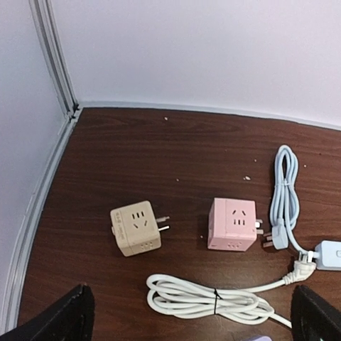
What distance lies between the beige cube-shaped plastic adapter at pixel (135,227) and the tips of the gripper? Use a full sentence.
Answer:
The beige cube-shaped plastic adapter at pixel (135,227) sits 22.0 cm from the gripper's fingertips.
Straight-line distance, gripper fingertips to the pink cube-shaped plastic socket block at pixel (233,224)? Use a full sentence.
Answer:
From the fingertips, the distance to the pink cube-shaped plastic socket block at pixel (233,224) comes to 22.6 cm.
